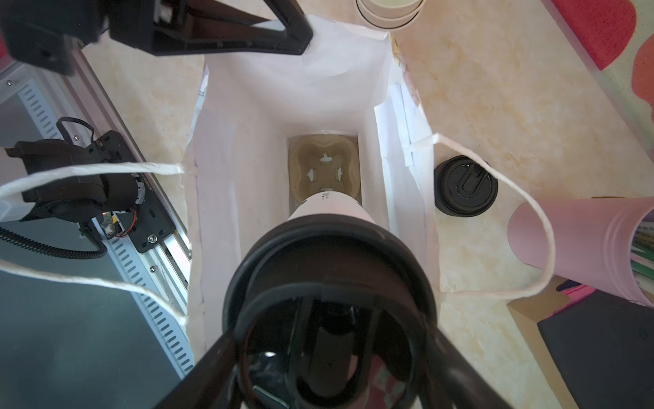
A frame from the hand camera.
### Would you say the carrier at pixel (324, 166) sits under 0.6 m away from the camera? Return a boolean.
True

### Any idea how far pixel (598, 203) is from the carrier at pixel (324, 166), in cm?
34.4 cm

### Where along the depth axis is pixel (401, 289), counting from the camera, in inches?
3.0 in

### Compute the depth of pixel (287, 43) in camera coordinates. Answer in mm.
129 mm

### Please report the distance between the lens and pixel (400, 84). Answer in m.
0.130 m

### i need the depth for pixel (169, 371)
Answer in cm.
38.7 cm

